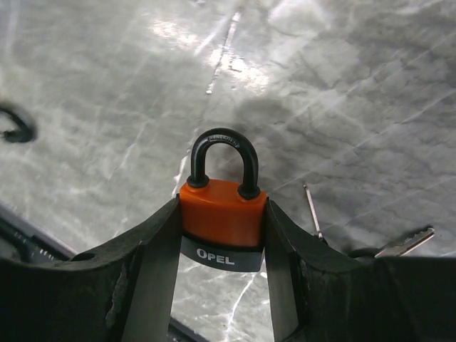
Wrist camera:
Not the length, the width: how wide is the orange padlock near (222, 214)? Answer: 4.2 centimeters
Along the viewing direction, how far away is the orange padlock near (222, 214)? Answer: 13.2 centimeters
